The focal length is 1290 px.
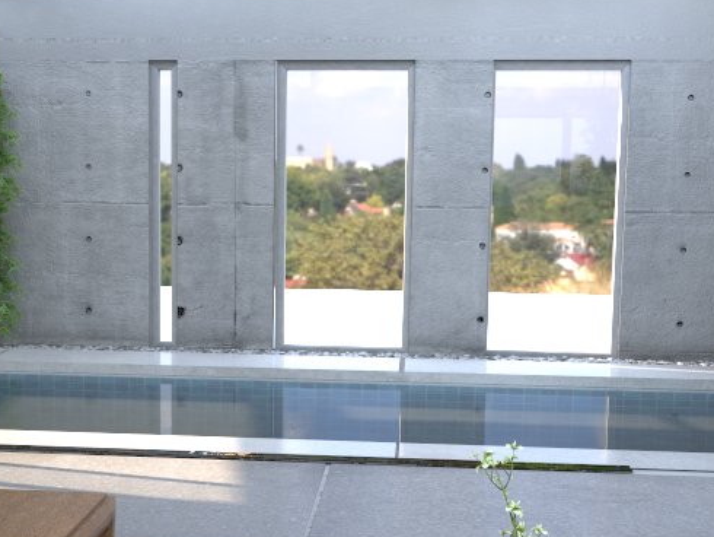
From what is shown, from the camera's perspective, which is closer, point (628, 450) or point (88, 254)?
point (628, 450)

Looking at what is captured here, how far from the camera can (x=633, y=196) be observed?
11.0m

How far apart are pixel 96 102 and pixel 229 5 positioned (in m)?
1.41

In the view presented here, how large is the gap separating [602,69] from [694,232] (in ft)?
5.09

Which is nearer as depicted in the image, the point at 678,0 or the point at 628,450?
the point at 628,450

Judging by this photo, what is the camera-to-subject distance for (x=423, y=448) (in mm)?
7407

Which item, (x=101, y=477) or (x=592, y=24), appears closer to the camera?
(x=101, y=477)

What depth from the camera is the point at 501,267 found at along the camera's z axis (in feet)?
36.6

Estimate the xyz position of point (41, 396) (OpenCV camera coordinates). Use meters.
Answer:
(-2.28, 0.92, 9.18)

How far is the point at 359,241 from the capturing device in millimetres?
11193

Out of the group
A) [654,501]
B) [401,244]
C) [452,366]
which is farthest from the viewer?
[401,244]

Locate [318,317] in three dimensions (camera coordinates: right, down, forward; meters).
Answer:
(-0.34, 0.43, 11.25)

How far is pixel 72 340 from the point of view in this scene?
37.1 ft

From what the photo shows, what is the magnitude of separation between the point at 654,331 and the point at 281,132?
3.57 meters

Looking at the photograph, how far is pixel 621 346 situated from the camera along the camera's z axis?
11.1 meters

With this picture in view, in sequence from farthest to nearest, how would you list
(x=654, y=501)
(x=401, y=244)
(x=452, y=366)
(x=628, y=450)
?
(x=401, y=244), (x=452, y=366), (x=628, y=450), (x=654, y=501)

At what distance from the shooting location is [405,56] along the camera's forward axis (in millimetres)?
10984

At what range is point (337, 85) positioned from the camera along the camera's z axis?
36.4ft

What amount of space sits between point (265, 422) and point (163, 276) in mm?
3247

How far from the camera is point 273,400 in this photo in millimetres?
9198

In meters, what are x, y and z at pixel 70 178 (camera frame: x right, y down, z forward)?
(-2.50, -0.78, 11.19)

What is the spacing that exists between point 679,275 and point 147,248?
14.8 feet

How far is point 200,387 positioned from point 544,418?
8.59ft
